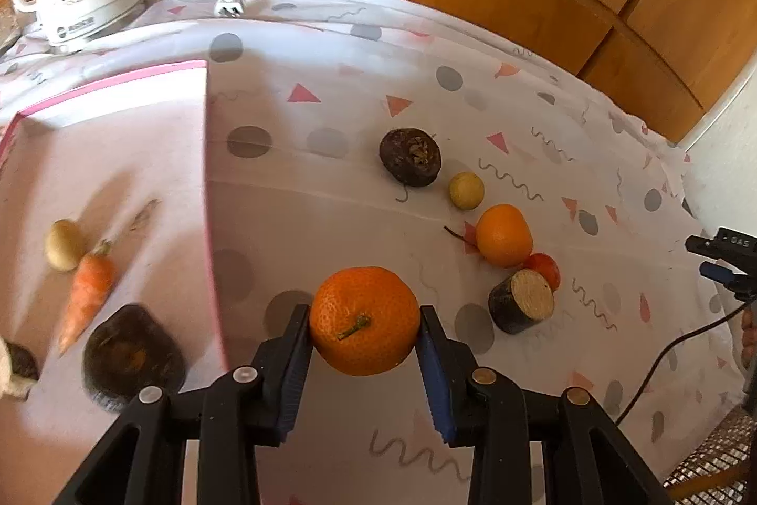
Query: If my eyes are on the small red fruit at <547, 267> and I'm where the camera is, should I glance left or right to spot the dark round root?
Result: Left
Query: Which side of centre, left or right, is the only one the part of the pink-rimmed tray at <164, 156> is present in?
Result: Left
Query: If a flash went off at the camera, which object would its light reach last, the mandarin at <364, 319> or the small red fruit at <547, 267>?
Result: The small red fruit
Query: Starting from the middle of the photo, should the arm slide left or right to avoid the pink-rimmed tray at <164, 156>?
Result: Right
Query: Would the mandarin at <364, 319> need a longer hook than the dark round root to pull it in to the camera?
Result: No
